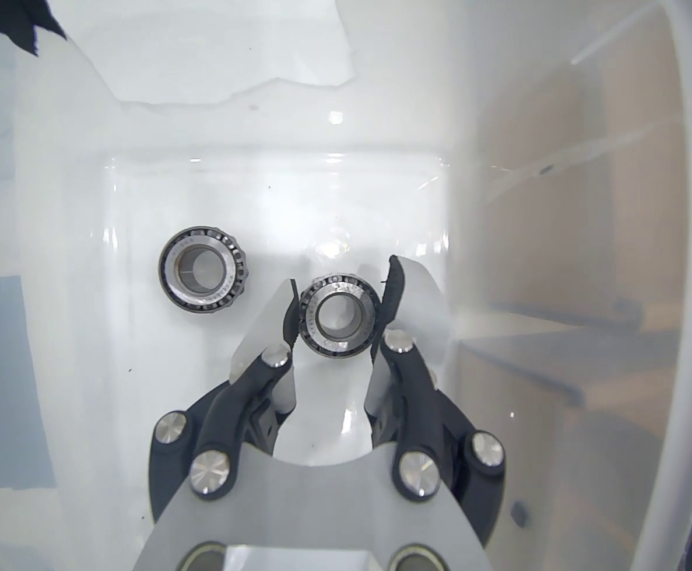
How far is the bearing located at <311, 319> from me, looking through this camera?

11.4 centimeters

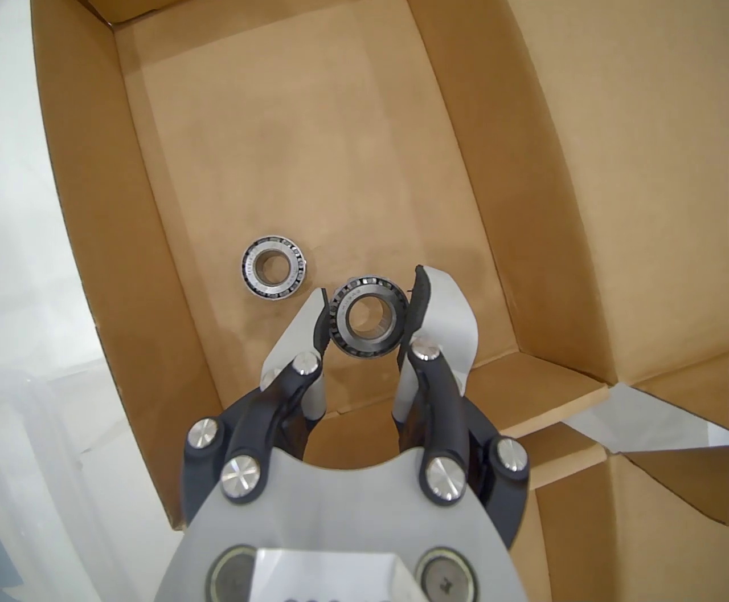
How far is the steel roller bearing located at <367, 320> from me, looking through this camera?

17.3 centimeters

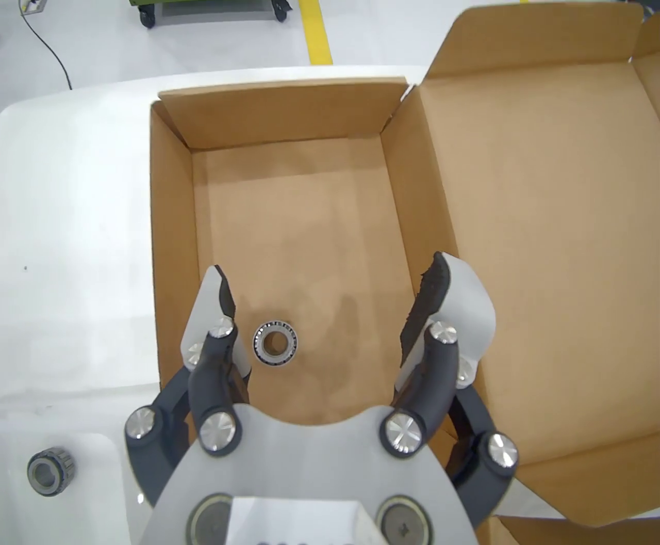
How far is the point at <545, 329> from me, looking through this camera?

16.2 centimeters

